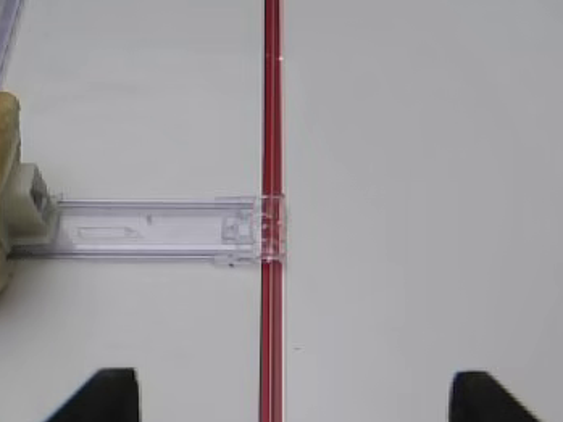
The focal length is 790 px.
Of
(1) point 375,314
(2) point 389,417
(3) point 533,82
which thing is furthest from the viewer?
(3) point 533,82

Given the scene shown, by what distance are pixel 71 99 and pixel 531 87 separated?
0.27m

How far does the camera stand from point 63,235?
1.323 feet

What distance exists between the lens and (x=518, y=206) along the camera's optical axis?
1.378ft

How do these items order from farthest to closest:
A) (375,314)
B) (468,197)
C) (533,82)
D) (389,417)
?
(533,82), (468,197), (375,314), (389,417)

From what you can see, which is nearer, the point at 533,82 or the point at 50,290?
the point at 50,290

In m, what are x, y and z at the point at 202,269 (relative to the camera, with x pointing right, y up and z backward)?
(-0.039, -0.029, -0.393)

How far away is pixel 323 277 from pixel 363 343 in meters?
0.04

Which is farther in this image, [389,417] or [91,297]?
[91,297]

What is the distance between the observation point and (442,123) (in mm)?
454

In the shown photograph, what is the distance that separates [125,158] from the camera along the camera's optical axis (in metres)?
0.43

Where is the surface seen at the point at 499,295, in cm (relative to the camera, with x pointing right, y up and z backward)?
(10.8, -4.2, -38.8)

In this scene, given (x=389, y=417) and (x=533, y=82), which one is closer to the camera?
(x=389, y=417)

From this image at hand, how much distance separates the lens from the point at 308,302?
1.258ft

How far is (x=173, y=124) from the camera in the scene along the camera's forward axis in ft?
1.47

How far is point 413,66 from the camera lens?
0.48 meters

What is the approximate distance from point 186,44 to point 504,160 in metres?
0.20

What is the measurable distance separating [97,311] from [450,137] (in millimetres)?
217

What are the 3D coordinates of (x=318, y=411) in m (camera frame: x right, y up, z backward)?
(0.017, -0.090, -0.351)

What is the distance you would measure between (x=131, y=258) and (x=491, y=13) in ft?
0.93

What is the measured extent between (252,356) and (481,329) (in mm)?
111

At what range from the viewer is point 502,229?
0.41 m

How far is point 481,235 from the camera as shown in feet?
1.34
